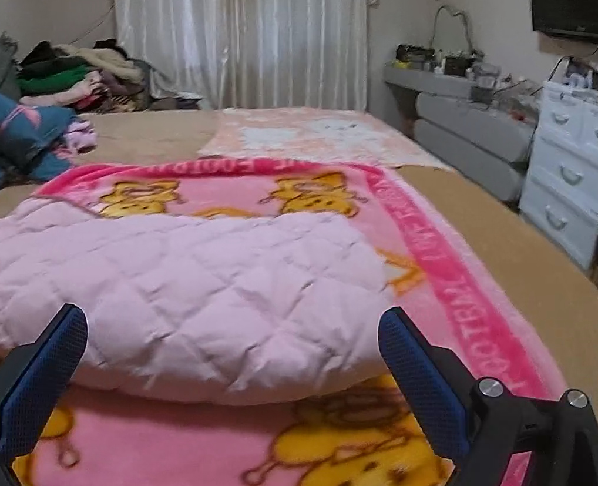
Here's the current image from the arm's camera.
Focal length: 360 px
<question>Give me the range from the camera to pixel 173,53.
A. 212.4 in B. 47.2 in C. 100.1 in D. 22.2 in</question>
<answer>C</answer>
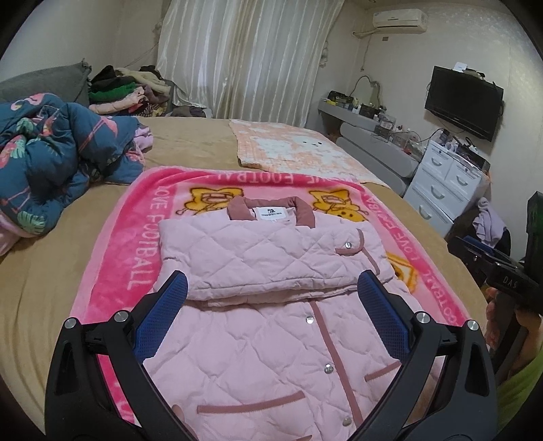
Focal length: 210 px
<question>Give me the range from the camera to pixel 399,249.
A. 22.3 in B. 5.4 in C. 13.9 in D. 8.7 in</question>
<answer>A</answer>
